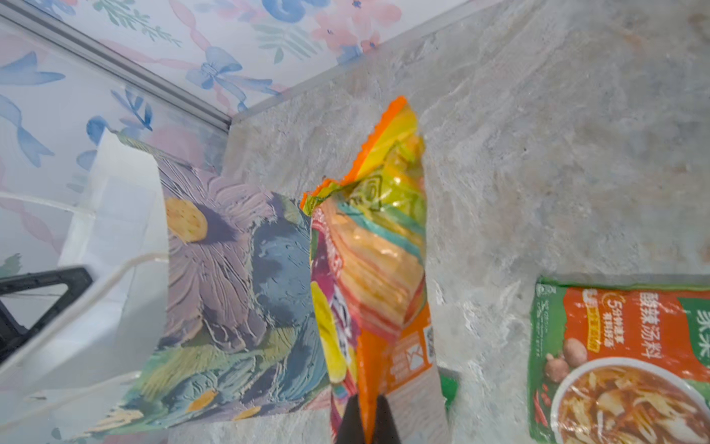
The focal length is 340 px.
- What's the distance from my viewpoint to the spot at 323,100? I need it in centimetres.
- about 57.0 centimetres
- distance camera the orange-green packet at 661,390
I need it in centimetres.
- about 22.4 centimetres
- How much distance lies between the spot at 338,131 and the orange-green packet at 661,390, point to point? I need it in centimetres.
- about 45.2 centimetres
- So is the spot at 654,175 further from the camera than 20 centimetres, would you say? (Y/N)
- Y
